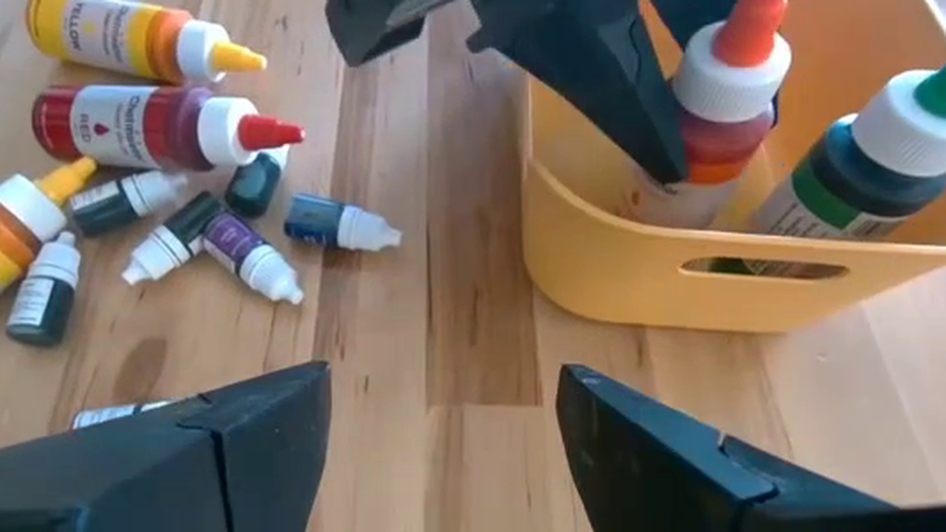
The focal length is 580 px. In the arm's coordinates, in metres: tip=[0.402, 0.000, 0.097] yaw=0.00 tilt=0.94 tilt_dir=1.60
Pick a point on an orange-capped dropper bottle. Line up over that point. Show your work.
Orange-capped dropper bottle: at (728, 80)
Spot straight below the gripper: (436, 510)
Offset right in the image ~ 0.081 m
Offset up in the image ~ 0.092 m
Image right, in the arm's axes = (cos(yaw), sin(yaw)) = (cos(0.00), sin(0.00)) = (1.000, 0.000)
Image up, in the arm's axes = (-sin(yaw), cos(yaw)) = (0.000, 1.000)
Move = offset right * image right + offset up * image up = 0.081 * (1.000, 0.000) + 0.092 * (0.000, 1.000) = (0.081, 0.092) m
Goal = tip + move = (0.402, 0.000) + (0.081, 0.092) = (0.483, 0.092) m
Distance to move = sqrt(0.081**2 + 0.092**2) = 0.123 m
Lined up to begin with (within 0.02 m)? 0.123 >= 0.02, so no
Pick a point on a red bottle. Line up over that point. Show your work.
Red bottle: at (135, 126)
Spot straight below the gripper: (436, 510)
Offset right in the image ~ -0.119 m
Offset up in the image ~ 0.138 m
Image right, in the arm's axes = (cos(yaw), sin(yaw)) = (cos(0.00), sin(0.00)) = (1.000, 0.000)
Image up, in the arm's axes = (-sin(yaw), cos(yaw)) = (0.000, 1.000)
Move = offset right * image right + offset up * image up = -0.119 * (1.000, 0.000) + 0.138 * (0.000, 1.000) = (-0.119, 0.138) m
Goal = tip + move = (0.402, 0.000) + (-0.119, 0.138) = (0.283, 0.138) m
Distance to move = sqrt((-0.119)**2 + 0.138**2) = 0.182 m
Lined up to begin with (within 0.02 m)? 0.182 >= 0.02, so no
